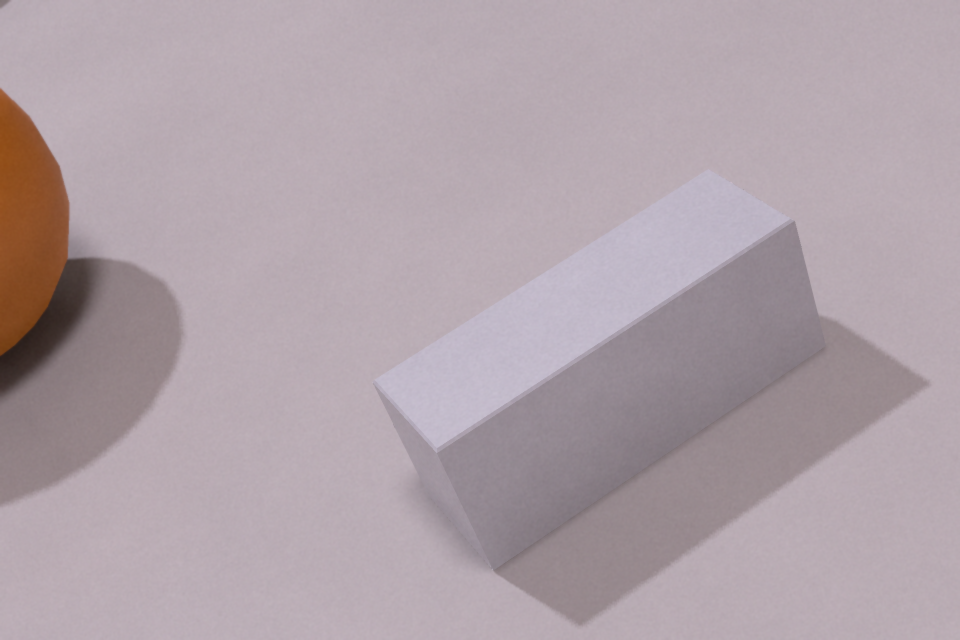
1. Distance of the surface at (587, 281) relative to the block seen at (604, 363)? Measure in centimeters.
1.8 centimeters
2. What distance is the block seen at (604, 363) from the camera at? Measure in centimeters.
24.9 centimeters
3. I'd like to know the distance between the surface at (657, 433) and the surface at (338, 109). Measure in centimeters.
16.7 centimeters
4. How far is the surface at (374, 85) away from the surface at (189, 146)? Measure in centimeters.
5.2 centimeters
